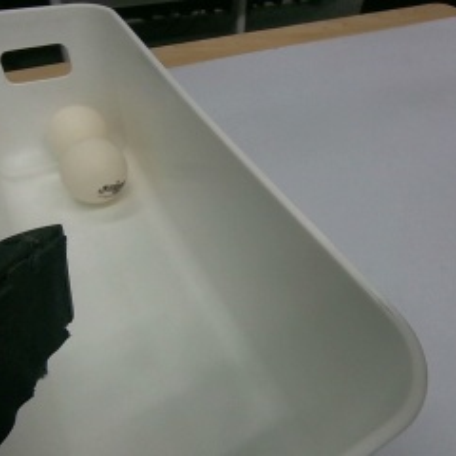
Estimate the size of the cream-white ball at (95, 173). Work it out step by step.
True size ≈ 4.1 cm
Edge pixels: (70, 148), (117, 195)
Size in the image = √((117 - 70)² + (195 - 148)²) = 66 px
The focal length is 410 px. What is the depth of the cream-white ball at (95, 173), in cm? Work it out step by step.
Distance from the camera = focal length × true size / size in the image = 410 × 4.1 / 66 = 25.5 cm
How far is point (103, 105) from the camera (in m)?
0.289
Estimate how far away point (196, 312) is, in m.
0.211
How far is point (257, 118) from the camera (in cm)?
34.8
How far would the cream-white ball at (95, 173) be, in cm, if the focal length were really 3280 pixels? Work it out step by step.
Distance from the camera = focal length × true size / size in the image = 3280 × 4.1 / 66 = 203.8 cm
